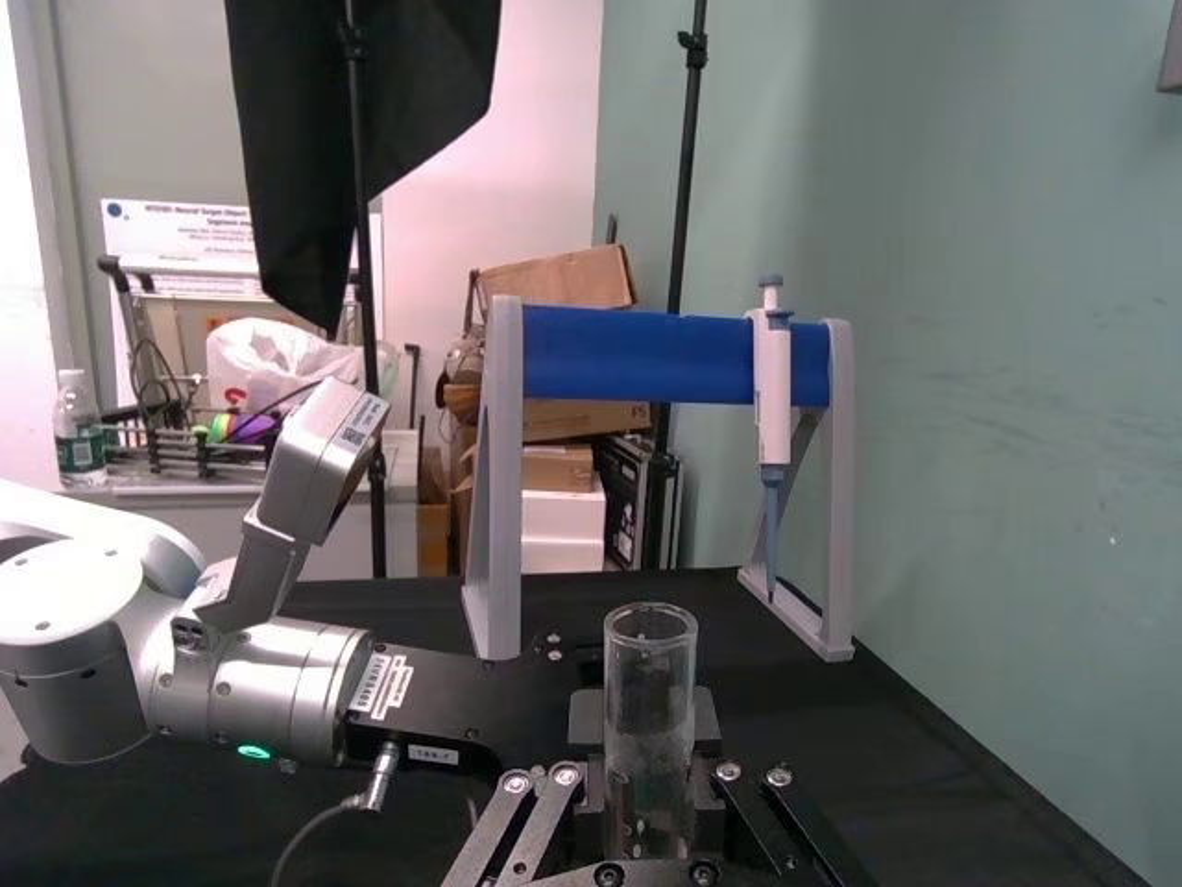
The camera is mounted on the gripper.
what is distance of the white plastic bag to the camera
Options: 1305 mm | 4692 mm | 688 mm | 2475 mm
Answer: 1305 mm
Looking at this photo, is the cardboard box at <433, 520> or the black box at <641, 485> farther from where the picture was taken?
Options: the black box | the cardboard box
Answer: the cardboard box
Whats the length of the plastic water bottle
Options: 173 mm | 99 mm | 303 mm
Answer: 173 mm
